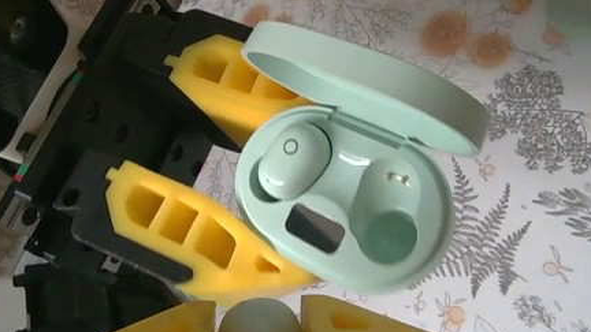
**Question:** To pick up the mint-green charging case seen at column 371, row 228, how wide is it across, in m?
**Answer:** 0.053 m

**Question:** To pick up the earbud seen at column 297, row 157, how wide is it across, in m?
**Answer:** 0.015 m

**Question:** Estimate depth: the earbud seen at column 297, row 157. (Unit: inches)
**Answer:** 5.4 in

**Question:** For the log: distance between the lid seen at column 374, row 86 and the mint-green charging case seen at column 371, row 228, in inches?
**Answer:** 1.7 in

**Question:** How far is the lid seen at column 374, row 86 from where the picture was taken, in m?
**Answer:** 0.102 m

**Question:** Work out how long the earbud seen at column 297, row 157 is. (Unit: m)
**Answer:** 0.022 m

